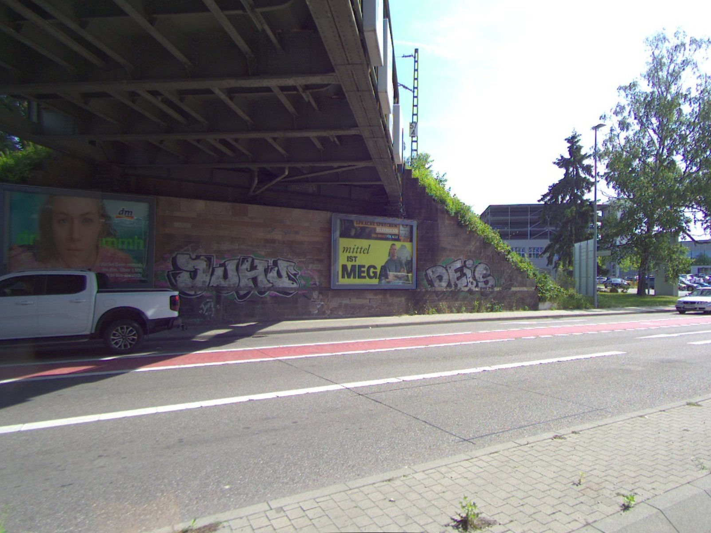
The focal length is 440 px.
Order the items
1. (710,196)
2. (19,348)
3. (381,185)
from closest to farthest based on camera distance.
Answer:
(19,348) → (381,185) → (710,196)

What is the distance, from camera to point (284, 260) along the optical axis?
1653 cm

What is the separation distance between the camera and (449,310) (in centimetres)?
1917

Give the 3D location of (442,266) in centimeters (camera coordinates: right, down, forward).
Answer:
(400, -1, 1983)

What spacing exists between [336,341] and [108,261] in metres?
7.86

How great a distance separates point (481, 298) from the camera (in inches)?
819

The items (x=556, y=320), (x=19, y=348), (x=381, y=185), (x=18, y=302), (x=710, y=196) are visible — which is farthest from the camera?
(x=710, y=196)

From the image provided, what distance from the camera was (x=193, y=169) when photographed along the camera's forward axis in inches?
646

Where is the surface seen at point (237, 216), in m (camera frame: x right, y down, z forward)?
(-4.16, -1.72, 15.78)

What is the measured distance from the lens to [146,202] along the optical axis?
14.2 metres

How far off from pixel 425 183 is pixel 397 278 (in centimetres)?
477

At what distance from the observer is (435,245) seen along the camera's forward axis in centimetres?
1963

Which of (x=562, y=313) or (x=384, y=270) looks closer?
(x=384, y=270)

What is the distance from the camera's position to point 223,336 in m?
12.2

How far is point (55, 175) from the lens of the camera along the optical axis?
13866mm

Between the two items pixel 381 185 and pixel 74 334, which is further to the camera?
pixel 381 185

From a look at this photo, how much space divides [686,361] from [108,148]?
16.8 metres

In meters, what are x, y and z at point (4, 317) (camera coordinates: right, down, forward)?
(-6.99, 0.98, 9.13)

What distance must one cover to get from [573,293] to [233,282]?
60.4 ft

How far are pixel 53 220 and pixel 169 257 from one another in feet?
10.6

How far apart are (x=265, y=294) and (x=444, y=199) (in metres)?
9.27

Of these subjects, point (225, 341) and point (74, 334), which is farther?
point (225, 341)

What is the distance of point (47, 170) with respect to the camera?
44.5 feet
